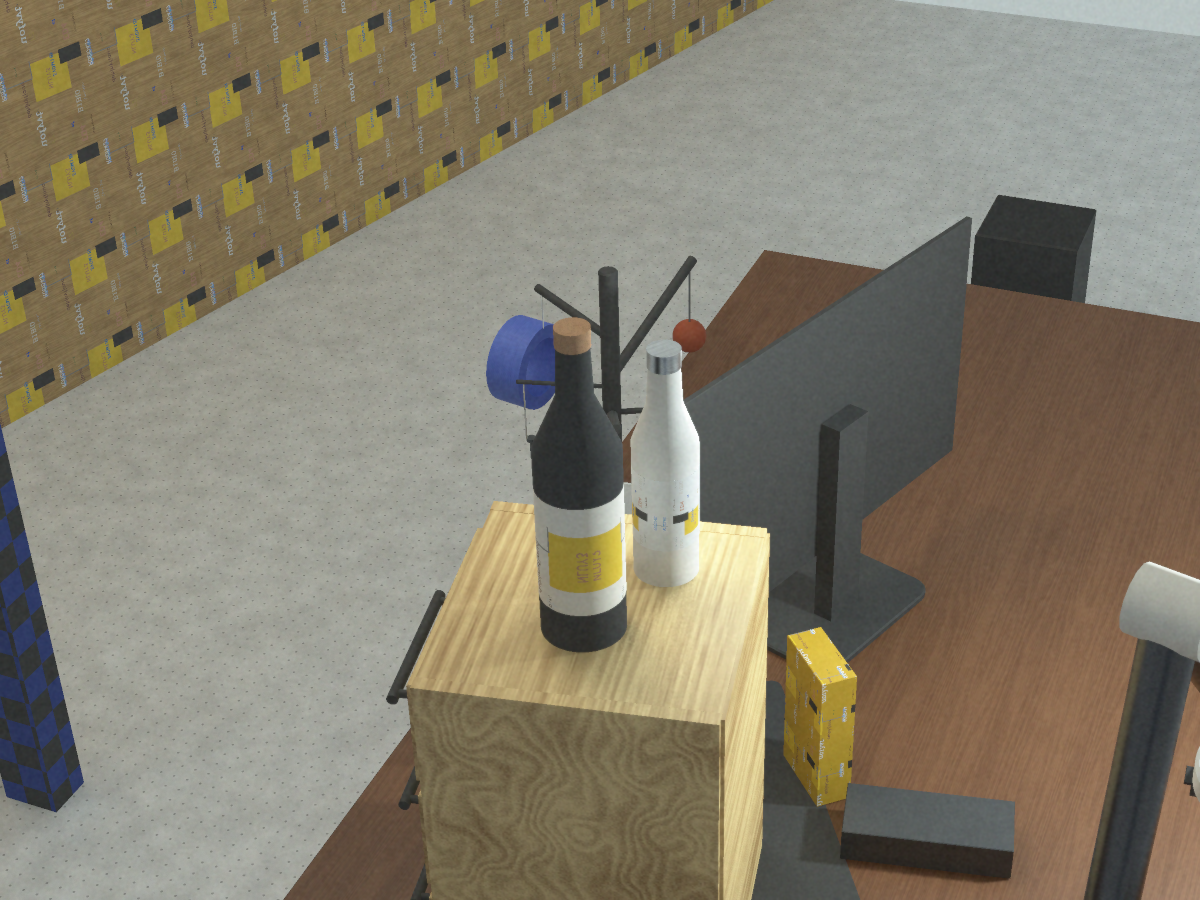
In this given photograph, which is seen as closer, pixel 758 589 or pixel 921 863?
pixel 758 589

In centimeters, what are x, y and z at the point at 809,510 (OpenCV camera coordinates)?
(24.1, 7.0, 225.2)

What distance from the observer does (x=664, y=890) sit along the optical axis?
67.69 inches

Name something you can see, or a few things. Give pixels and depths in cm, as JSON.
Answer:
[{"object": "box", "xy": [928, 830], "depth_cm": 199.7}]

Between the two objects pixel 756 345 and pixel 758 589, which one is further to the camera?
pixel 756 345

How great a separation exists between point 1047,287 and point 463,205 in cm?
171.7

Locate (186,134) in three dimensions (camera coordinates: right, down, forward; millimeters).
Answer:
(-933, -712, 4415)

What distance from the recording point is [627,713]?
1.615 m

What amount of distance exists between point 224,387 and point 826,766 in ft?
8.510

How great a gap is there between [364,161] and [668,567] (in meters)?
3.357

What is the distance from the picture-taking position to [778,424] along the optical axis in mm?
2130

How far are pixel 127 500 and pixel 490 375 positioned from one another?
1.809 meters

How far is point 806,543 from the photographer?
2.275 metres

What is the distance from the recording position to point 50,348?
4291 mm

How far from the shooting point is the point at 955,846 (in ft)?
6.499

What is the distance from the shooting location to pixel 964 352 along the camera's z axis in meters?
2.867

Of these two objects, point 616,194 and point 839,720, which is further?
point 616,194

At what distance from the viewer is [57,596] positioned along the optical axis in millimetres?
3743
